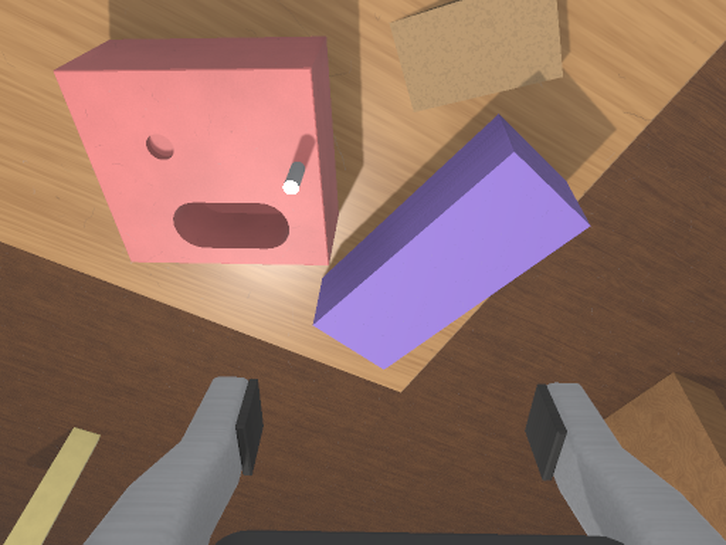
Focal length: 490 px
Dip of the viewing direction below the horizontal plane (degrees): 51 degrees
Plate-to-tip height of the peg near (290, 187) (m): 0.019 metres
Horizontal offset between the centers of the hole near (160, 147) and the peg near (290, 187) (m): 0.065 metres
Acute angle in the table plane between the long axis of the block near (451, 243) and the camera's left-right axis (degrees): 50 degrees
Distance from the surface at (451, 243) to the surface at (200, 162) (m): 0.133 metres
